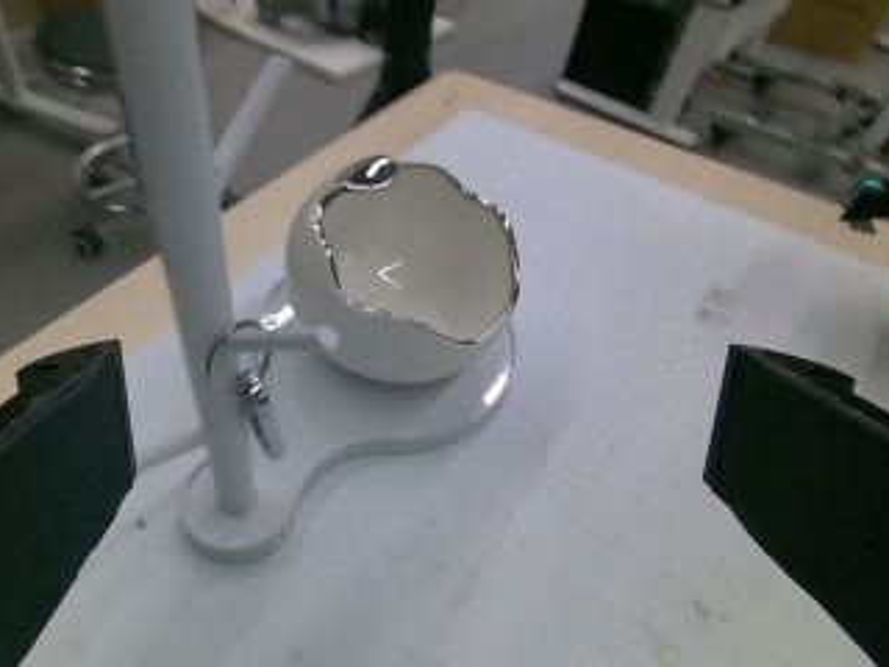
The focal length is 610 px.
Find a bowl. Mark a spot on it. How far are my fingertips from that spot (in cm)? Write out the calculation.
Where the fingertips would meet: pixel (410, 373), depth ≈ 11.4 cm
Bowl: pixel (401, 251), depth ≈ 38.5 cm
Ahead = object depth - fingertip depth = 38.5 - 11.4 = 27.1 cm
Right of the fingertips ≈ 1.8 cm
Down from the fingertips ≈ -6.0 cm
Distance = √(ahead² + right² + down²) = √(27.1² + 1.8² + (-6.0)²) = 27.8 cm
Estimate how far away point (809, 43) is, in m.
2.308
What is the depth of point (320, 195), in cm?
31.6
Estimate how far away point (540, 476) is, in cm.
34.0
